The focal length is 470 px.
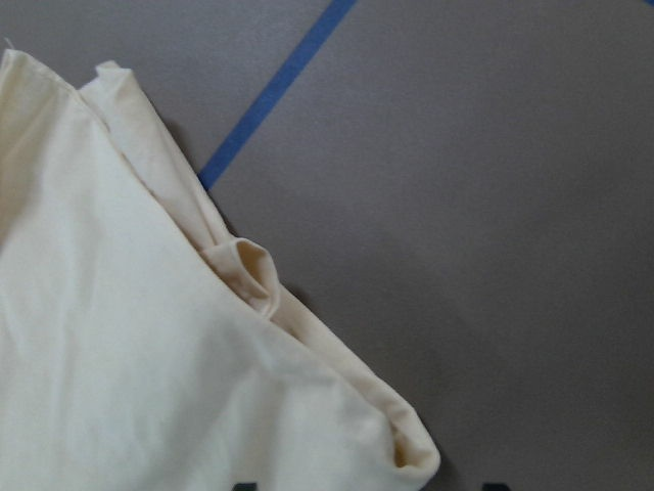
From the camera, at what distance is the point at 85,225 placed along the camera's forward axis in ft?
0.751

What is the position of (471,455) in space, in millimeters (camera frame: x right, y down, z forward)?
(55, 81, 181)

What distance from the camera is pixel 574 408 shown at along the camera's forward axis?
6.87 inches

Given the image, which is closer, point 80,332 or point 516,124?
point 516,124

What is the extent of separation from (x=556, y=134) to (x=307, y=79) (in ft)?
0.362

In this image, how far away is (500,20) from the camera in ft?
0.655

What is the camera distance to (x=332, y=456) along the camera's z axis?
0.188 metres

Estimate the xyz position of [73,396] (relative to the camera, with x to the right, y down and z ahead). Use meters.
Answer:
(-0.120, 0.071, 0.221)

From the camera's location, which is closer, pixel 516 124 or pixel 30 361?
pixel 516 124

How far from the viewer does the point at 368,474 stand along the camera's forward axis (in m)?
0.184

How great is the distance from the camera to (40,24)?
0.873 feet

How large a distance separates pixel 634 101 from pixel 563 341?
0.316ft

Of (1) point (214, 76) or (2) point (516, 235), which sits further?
(1) point (214, 76)

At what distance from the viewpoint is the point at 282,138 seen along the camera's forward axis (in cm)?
21.9

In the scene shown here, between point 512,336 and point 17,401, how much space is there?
0.234m

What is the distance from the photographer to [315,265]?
207 mm

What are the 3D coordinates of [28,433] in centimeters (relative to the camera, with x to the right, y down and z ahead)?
(-14.6, 9.2, 22.9)

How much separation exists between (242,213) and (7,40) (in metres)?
0.186

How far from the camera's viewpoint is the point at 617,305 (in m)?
0.175

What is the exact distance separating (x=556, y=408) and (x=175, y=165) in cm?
18.9

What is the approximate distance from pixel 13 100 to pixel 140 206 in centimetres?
9.1
